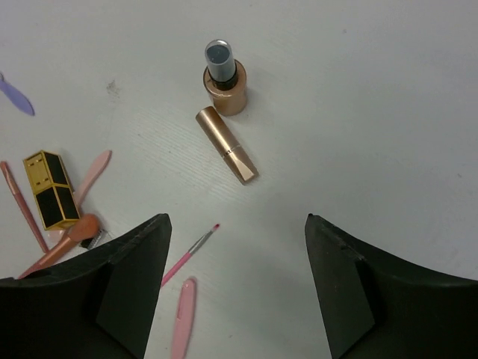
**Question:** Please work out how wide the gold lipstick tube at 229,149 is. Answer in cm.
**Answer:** Maybe 2.0 cm.

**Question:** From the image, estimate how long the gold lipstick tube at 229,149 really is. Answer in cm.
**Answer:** Around 7.9 cm, longest side.

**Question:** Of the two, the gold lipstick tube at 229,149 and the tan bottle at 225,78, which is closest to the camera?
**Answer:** Pretty sure it's the tan bottle.

